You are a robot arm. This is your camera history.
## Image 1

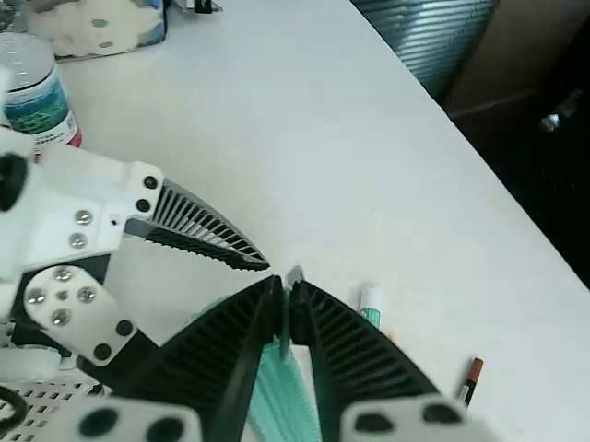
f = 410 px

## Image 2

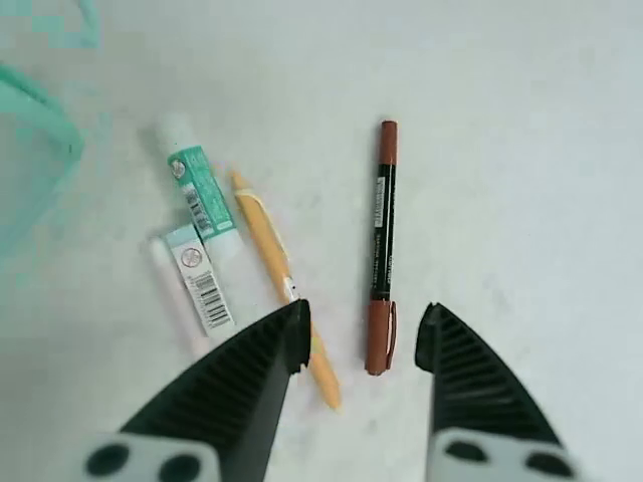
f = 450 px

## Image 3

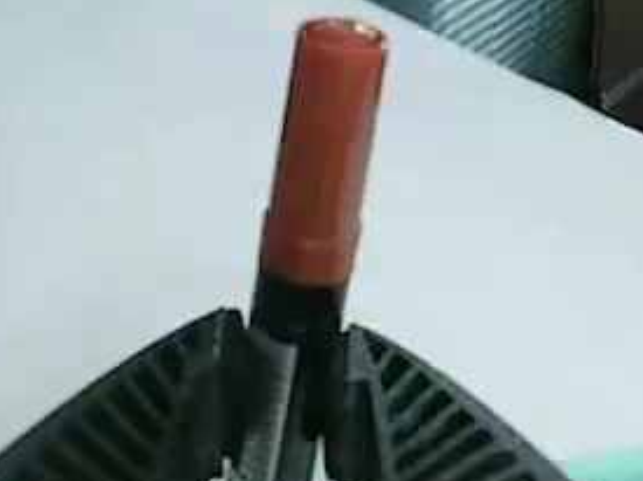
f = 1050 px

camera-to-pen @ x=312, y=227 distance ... 5.2 inches
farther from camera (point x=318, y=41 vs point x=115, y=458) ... point x=318, y=41
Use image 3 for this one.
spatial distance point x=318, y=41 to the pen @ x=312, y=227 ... 0.9 inches
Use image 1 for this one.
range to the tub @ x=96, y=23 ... 17.6 inches
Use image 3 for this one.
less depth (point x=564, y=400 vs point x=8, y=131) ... point x=564, y=400
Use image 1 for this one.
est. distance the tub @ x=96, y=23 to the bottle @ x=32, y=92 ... 7.0 inches
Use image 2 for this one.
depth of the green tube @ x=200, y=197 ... 9.9 inches
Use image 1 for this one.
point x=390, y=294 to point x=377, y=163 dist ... 6.8 inches
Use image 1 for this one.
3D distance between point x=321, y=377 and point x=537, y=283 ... 18.7 inches
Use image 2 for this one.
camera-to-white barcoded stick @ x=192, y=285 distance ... 10.1 inches
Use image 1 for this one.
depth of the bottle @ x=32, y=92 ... 12.3 inches
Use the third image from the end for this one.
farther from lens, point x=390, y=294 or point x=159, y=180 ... point x=390, y=294
